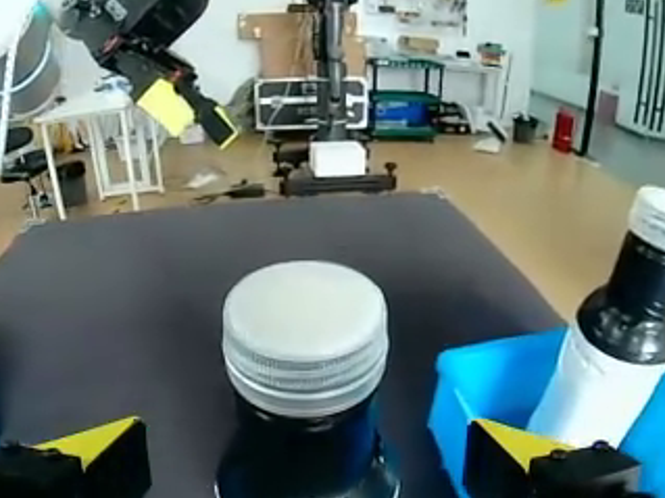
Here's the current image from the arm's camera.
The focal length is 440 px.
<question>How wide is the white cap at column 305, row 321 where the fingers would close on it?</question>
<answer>37 mm</answer>
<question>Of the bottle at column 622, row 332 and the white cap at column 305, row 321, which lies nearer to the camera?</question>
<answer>the white cap</answer>
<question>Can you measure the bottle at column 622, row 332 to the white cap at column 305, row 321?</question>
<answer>170 mm</answer>
